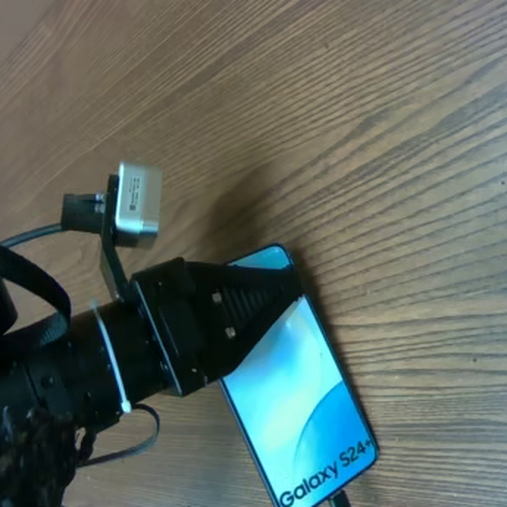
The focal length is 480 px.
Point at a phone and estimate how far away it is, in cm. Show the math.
Location: (291, 398)
Endpoints: (243, 434), (346, 385)
Size in pixels = √((346 − 243)² + (434 − 385)²) = 114 px
Physical size ≈ 7.3 cm
Distance from the camera = focal length × physical size / size in pixels = 480 × 7.3 / 114 = 30.7 cm
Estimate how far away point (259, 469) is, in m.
0.30
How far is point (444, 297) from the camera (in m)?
0.28
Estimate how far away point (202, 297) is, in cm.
26.2
